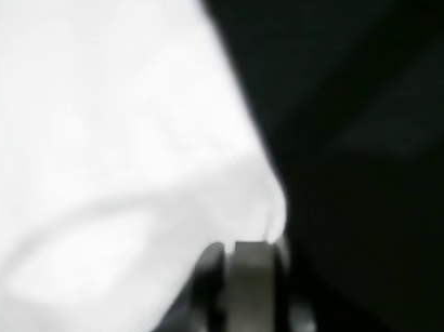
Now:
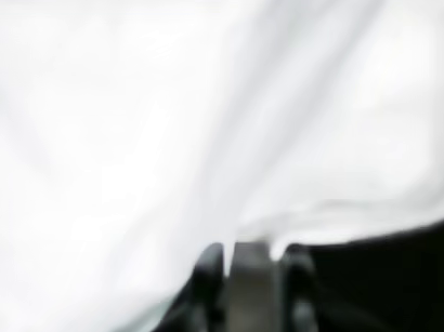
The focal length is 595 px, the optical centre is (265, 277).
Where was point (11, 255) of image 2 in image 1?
out of view
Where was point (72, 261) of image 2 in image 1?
out of view
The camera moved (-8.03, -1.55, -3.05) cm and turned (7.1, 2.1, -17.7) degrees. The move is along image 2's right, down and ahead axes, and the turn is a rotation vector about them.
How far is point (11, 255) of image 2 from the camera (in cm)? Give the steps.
In image 1: out of view, so can't triangulate
Depth: about 16.9 cm
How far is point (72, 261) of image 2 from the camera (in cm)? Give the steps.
In image 1: out of view, so can't triangulate
Depth: about 16.6 cm
